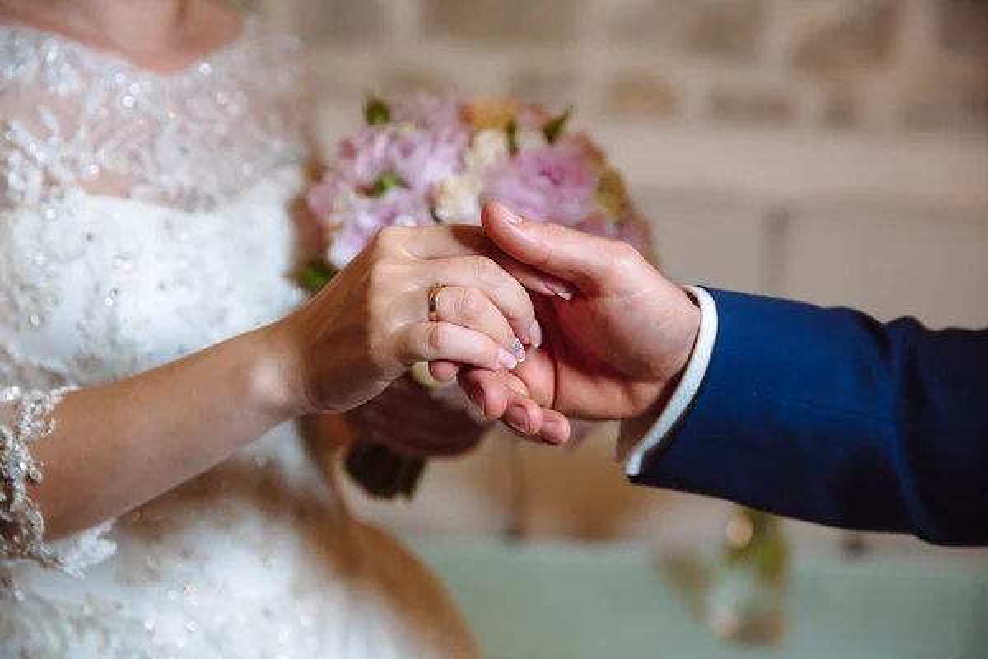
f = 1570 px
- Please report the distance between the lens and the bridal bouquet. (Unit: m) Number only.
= 0.927
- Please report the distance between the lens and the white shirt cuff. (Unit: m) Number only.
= 0.877
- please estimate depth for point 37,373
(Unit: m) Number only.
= 0.915
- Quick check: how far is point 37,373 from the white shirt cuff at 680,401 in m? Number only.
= 0.372
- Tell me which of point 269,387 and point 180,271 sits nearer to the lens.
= point 269,387
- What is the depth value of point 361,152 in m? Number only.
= 0.966
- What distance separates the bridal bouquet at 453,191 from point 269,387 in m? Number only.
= 0.191
